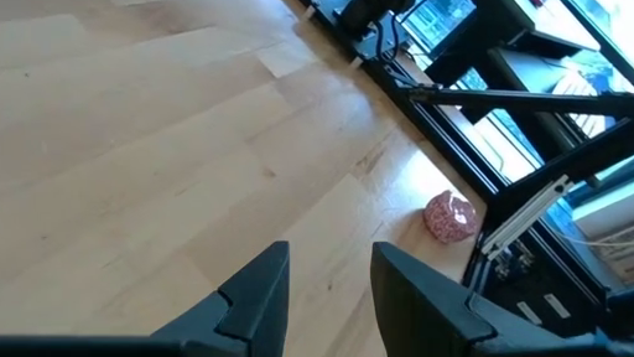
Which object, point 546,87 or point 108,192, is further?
point 546,87

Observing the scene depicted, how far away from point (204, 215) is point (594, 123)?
907 millimetres

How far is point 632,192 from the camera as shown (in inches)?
117.08

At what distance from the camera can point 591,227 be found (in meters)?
3.123

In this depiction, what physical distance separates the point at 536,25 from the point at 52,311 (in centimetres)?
98.5

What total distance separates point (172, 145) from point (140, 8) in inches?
7.04

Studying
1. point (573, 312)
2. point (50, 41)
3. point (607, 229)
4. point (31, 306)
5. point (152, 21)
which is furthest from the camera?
point (607, 229)

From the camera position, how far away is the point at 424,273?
0.085m

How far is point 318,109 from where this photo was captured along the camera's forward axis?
50.8cm

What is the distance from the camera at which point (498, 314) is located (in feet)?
0.221

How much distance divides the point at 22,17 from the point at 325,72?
35.5cm

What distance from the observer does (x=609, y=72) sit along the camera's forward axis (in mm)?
3051

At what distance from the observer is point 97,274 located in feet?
0.828

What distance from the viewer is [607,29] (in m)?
3.035

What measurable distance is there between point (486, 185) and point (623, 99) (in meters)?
0.200

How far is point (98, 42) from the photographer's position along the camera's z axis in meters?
0.358

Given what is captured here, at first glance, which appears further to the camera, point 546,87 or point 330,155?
point 546,87

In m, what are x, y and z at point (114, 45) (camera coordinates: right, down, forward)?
(-0.191, -0.126, 0.368)

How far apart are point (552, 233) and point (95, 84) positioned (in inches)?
26.58

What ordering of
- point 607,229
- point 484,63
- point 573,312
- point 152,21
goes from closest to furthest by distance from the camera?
point 152,21
point 573,312
point 484,63
point 607,229

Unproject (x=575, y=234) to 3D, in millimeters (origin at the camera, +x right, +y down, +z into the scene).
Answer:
(1957, 431, 3141)

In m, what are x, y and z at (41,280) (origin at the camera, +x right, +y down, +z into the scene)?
(-0.169, 0.063, 0.232)

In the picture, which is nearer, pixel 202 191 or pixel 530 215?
pixel 202 191
